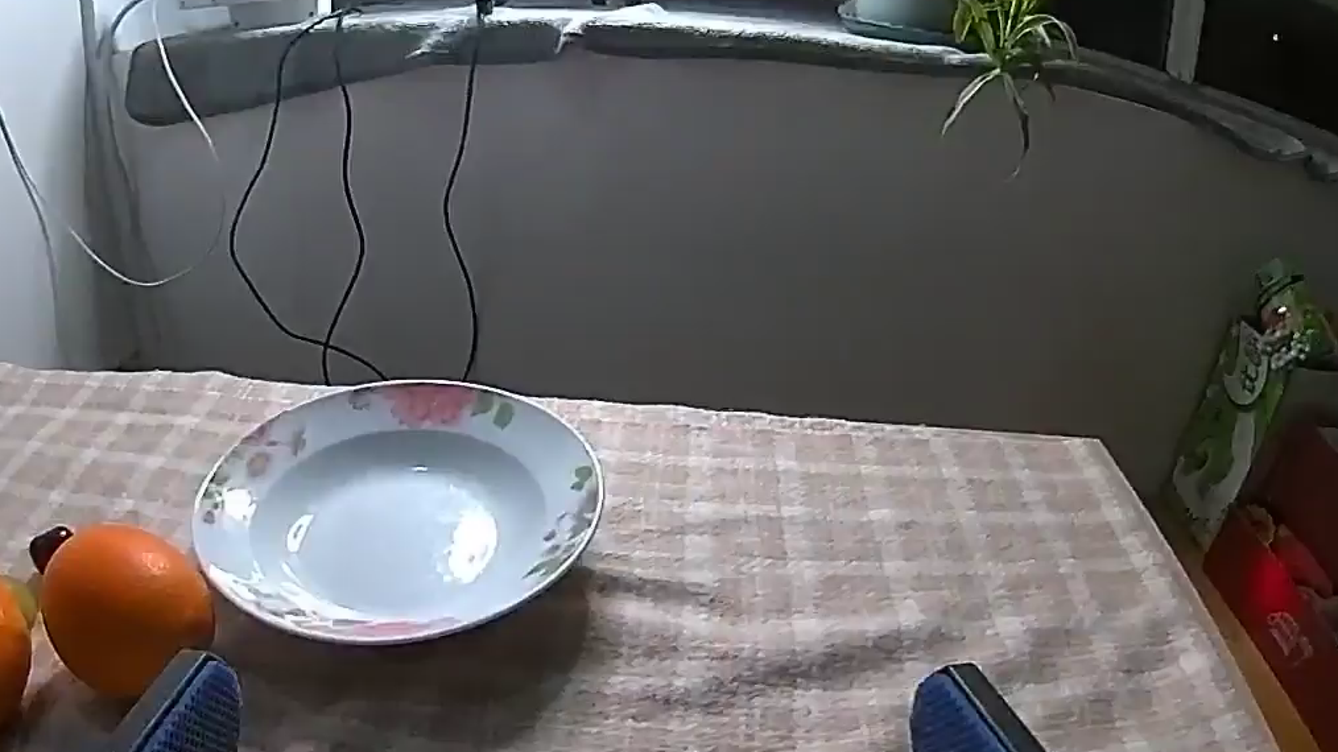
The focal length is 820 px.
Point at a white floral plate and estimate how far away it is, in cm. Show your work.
Position in the image: (407, 508)
Endpoints: (192, 529), (603, 496)
Span in the image = √((603 - 192)² + (529 - 496)²) = 412 px
Real span ≈ 17.7 cm
Distance from the camera = focal length × real span / span in the image = 820 × 17.7 / 412 = 35.2 cm
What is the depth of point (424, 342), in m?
0.761
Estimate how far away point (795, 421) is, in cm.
45.3
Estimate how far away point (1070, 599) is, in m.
0.325
